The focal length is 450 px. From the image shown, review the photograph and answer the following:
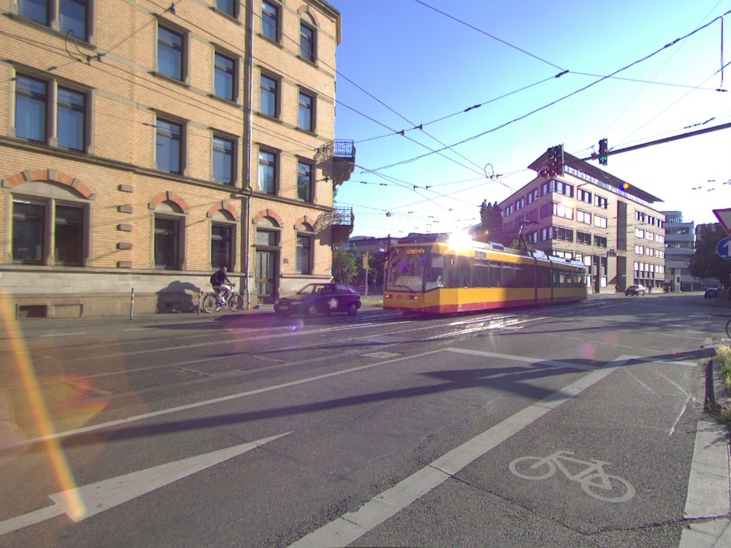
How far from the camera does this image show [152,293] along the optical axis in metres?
16.7

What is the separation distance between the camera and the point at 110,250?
15.5 meters

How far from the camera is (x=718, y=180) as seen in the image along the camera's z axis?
21.7 meters

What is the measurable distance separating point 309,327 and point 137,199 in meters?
8.34

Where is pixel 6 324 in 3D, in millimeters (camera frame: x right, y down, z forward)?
(-9373, 1267, 12091)

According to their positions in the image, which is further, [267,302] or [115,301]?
[267,302]

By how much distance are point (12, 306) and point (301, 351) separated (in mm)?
10042

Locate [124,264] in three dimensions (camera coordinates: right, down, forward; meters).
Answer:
(-8.26, -0.31, 15.77)

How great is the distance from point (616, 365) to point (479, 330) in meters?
4.86

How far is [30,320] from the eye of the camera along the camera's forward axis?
1275 cm

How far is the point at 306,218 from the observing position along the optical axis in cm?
2289

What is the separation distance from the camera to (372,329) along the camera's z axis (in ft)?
41.5

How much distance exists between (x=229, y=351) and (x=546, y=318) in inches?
482

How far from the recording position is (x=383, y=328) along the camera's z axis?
42.1 ft

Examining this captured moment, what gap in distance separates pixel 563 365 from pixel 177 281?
1449 centimetres

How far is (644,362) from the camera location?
8090mm

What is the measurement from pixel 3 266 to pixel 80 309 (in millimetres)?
2316

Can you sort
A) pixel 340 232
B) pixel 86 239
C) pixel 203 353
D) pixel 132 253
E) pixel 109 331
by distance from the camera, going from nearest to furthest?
pixel 203 353 → pixel 109 331 → pixel 86 239 → pixel 132 253 → pixel 340 232

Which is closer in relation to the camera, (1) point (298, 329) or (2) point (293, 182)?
(1) point (298, 329)

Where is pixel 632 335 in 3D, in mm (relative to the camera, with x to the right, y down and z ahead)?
(7480, 1665, 12359)

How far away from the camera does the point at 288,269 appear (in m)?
22.0

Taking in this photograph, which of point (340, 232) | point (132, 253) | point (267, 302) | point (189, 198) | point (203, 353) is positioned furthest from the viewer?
point (340, 232)

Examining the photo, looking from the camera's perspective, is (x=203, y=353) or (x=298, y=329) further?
(x=298, y=329)
